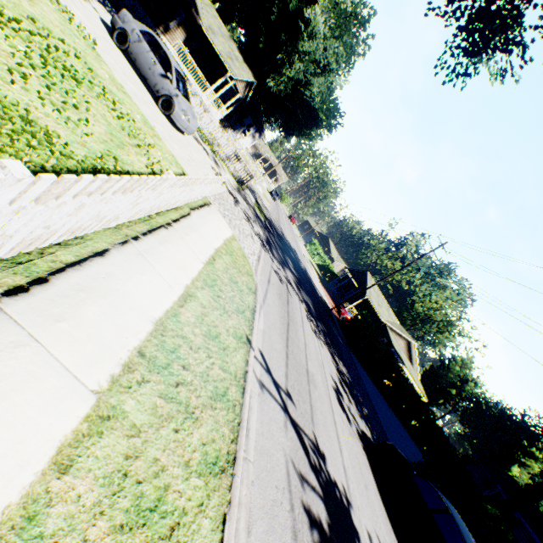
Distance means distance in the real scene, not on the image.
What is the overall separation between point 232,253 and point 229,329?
3.64 metres

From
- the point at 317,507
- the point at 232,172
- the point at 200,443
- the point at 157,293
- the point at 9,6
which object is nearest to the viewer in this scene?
the point at 200,443

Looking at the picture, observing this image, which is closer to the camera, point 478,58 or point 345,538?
point 345,538

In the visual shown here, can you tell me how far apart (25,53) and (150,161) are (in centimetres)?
283

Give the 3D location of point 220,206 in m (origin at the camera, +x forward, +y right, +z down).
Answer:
(11.20, -2.12, -2.68)

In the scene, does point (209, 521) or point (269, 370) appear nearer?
point (209, 521)

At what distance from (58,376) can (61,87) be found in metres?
5.84

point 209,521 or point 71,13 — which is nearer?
point 209,521

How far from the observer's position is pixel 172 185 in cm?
428

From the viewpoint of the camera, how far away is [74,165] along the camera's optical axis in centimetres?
420

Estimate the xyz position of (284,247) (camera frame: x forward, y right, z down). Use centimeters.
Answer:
(2417, 117, -215)

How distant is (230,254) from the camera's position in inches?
333

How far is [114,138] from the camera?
20.0 ft

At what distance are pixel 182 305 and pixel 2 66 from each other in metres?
4.48

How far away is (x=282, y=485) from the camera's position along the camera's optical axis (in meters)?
4.32

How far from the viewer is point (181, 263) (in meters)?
5.34

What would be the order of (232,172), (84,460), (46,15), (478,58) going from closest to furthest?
(84,460) < (46,15) < (478,58) < (232,172)

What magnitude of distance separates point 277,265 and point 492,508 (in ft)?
45.4

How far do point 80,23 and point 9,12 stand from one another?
14.4 ft

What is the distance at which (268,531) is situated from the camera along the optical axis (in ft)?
11.6

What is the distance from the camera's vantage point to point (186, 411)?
3.29m

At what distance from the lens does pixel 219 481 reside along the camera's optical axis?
3.13 m

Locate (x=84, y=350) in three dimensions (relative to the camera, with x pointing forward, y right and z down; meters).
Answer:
(2.61, -1.80, 0.76)
